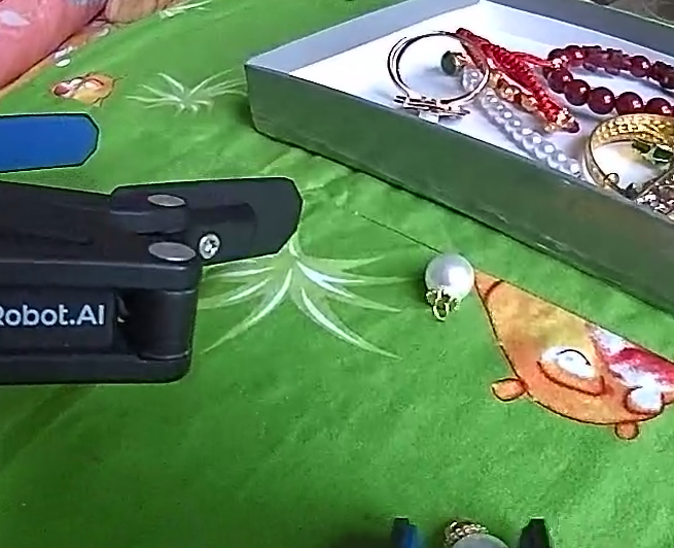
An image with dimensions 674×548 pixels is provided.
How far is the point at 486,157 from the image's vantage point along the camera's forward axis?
18.4 cm

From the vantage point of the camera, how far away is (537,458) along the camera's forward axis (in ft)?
0.44

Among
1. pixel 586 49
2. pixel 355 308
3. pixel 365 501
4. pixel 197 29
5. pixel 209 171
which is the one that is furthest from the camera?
pixel 197 29

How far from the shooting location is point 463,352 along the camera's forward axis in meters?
0.16

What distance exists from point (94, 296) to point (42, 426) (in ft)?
0.31

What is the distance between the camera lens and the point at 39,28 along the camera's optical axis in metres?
0.98

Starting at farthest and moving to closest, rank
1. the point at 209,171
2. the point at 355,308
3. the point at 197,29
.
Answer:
the point at 197,29 → the point at 209,171 → the point at 355,308

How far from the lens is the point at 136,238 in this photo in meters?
0.10

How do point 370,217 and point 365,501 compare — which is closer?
point 365,501

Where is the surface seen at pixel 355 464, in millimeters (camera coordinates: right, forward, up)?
(4, 141, -43)

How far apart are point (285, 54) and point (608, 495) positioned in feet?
0.71

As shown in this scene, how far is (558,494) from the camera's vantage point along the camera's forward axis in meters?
0.13

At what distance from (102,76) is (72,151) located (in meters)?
0.18

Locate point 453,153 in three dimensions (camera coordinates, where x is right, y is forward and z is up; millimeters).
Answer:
(35, 194, 38)

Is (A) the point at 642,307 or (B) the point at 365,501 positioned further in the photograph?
(A) the point at 642,307

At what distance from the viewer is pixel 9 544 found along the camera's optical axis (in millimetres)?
136

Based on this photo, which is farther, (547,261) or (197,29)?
(197,29)

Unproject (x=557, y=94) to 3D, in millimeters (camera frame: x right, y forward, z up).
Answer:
(96, 270, 85)

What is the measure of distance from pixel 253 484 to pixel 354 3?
0.35m

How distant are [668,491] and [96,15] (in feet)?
4.14

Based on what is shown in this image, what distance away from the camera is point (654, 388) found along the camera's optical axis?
0.14 meters

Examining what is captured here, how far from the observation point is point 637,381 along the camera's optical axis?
0.484 feet

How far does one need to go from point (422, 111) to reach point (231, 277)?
4.32 inches
